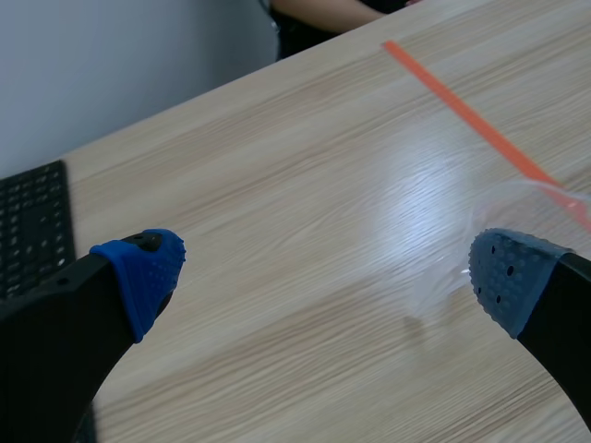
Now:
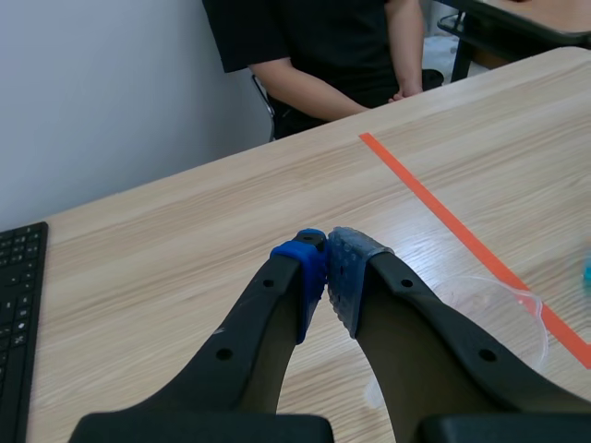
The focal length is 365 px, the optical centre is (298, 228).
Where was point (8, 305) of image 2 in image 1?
[44, 243]
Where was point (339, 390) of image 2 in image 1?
[380, 303]
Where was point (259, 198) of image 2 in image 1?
[280, 120]
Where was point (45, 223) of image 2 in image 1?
[62, 162]
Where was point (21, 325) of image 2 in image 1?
[62, 261]
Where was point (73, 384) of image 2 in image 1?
hidden
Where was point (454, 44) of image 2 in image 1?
out of view
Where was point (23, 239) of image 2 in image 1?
[44, 179]
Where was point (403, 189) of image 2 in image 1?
[432, 100]
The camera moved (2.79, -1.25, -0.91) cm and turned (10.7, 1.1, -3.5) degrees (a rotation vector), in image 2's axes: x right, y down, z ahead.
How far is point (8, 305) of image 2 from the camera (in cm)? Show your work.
Match in image 1: (44, 243)
Lens distortion: small
Corrected for the turn = (44, 243) rotated by (-10.7, -1.1, 3.5) degrees = (25, 297)
Parallax in x = 25 - 8 = 17 px
Pixels from centre = 25 - 298 = -273 px
Depth = (focal length * move right - pixels from centre * move ahead) / parallax = (365 * 2.79 - (-273) * (-0.91)) / 17 = (1018.35 - 248.43) / 17 = 769.92 / 17 = 45.3 cm
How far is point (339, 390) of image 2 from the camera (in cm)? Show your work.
Match in image 1: (380, 303)
Lens distortion: small
Corrected for the turn = (380, 303) rotated by (-10.7, -1.1, 3.5) degrees = (370, 382)
Parallax in x = 370 - 339 = 31 px
Pixels from centre = 370 - 298 = 72 px
Depth = (focal length * move right - pixels from centre * move ahead) / parallax = (365 * 2.79 - 72 * (-0.91)) / 31 = (1018.35 - (-65.52)) / 31 = 1083.87 / 31 = 35.0 cm
